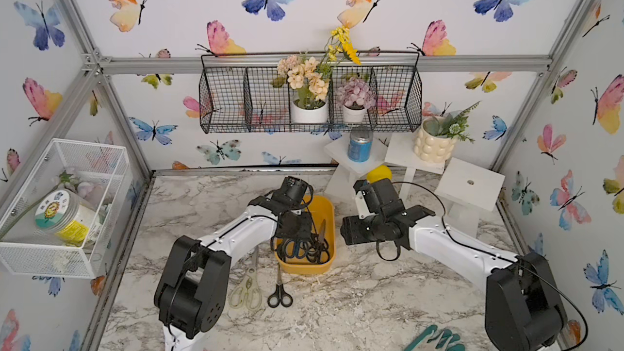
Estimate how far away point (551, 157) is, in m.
0.992
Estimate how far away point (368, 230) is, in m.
0.808
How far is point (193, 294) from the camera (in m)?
0.552
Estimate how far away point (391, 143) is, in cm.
98.6
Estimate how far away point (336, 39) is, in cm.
83.7
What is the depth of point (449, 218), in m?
1.092
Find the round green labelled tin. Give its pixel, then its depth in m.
(71, 217), 0.644 m
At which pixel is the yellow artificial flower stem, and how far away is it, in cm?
(341, 42), 83.3 cm
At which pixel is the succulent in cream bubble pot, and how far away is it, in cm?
(436, 137), 87.9 cm
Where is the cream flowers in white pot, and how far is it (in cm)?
(308, 81), 82.3 cm
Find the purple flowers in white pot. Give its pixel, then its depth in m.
(354, 96), 0.897 m
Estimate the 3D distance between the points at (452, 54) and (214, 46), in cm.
62.6
